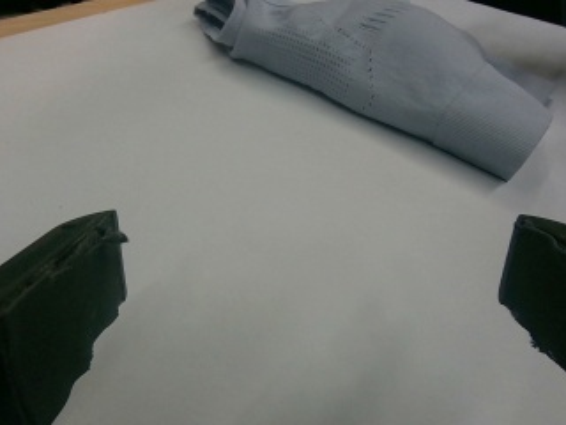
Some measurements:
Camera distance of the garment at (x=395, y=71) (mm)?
266

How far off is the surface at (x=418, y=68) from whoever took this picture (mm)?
261

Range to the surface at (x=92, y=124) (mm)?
252

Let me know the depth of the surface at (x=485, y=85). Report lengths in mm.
246

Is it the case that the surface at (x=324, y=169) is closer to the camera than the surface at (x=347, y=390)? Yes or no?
no

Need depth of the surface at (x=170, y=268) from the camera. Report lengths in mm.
178

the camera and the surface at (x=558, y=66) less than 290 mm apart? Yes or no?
no

